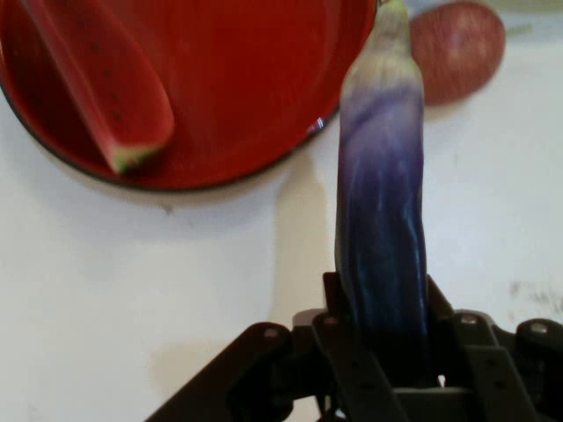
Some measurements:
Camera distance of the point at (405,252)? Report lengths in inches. around 6.0 in
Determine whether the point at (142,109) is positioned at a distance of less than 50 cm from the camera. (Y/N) Y
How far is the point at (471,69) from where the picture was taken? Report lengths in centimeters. around 29.5 cm
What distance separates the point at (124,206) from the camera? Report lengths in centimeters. around 34.7 cm
